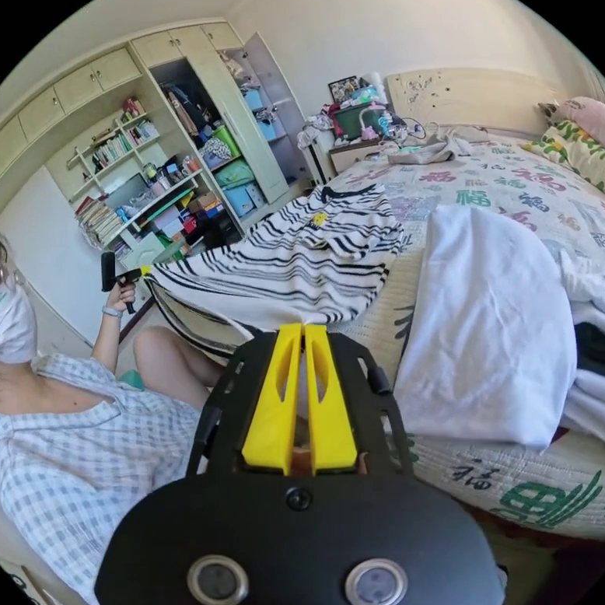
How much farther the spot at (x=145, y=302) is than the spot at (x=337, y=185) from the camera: 1276 millimetres.
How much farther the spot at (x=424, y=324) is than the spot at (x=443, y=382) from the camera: 46 millimetres.
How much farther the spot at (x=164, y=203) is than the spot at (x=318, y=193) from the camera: 953 millimetres.
